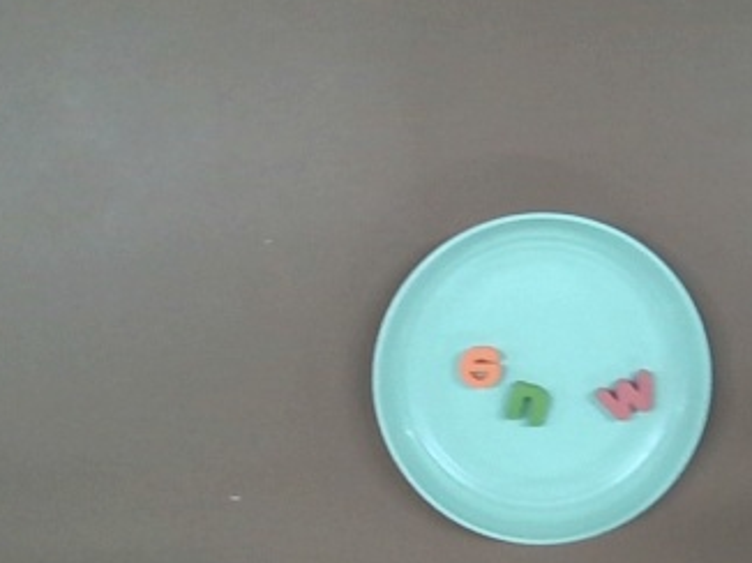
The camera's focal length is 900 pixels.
What's the minimum gripper opening that fits around the round mint-green plate (centimeters)?
Somewhere near 19.7cm.
Report the depth value at the round mint-green plate. In centimeters, please.
It's about 53.9cm away.
